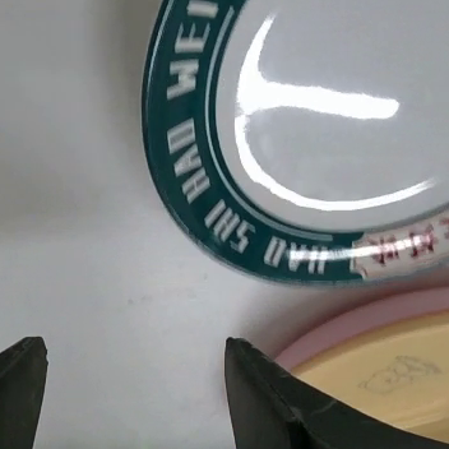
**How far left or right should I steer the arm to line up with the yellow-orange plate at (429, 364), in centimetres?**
18.1 cm to the right, more or less.

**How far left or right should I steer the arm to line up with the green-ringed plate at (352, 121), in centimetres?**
7.8 cm to the right, more or less.

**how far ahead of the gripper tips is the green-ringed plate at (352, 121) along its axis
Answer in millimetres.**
78 mm in the pointing direction.

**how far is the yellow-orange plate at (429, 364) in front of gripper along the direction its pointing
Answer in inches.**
Close to 3.1 in.

